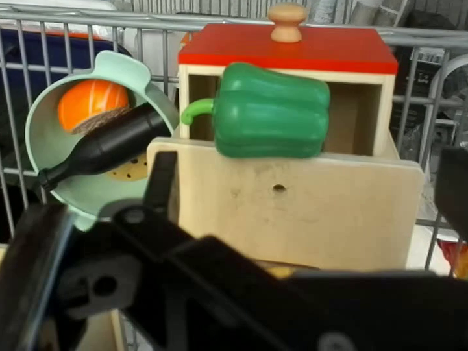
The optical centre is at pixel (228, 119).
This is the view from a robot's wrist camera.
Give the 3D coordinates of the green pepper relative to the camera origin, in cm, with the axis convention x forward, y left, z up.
(22.4, -2.1, 0.6)
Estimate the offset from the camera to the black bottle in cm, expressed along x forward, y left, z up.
(33.7, 8.0, -2.0)
